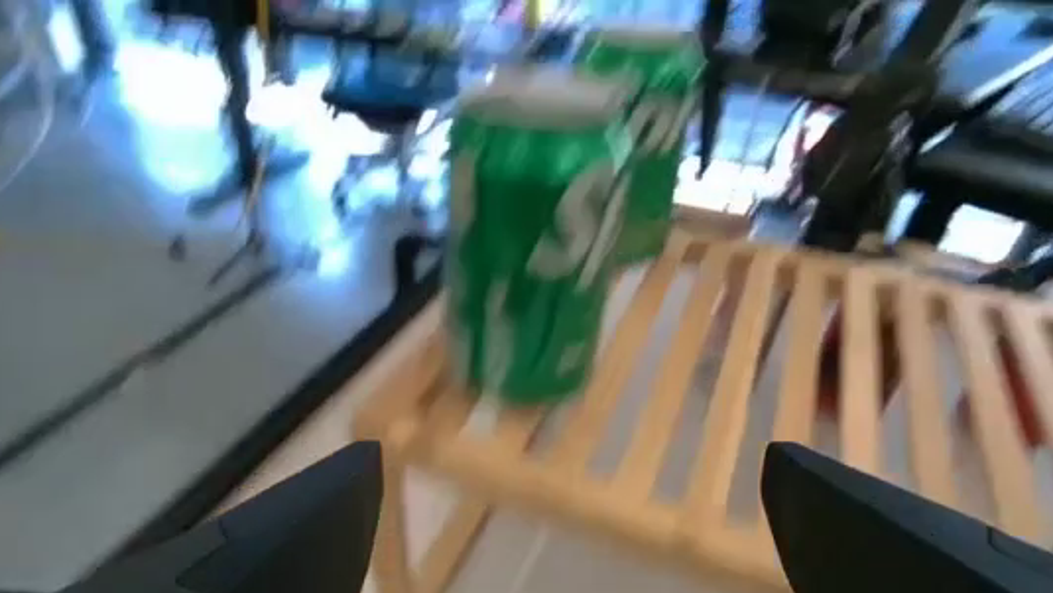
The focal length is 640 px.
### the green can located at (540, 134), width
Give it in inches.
Just about 2.3 inches.

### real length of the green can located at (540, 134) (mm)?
I'd put the green can located at (540, 134) at 124 millimetres.

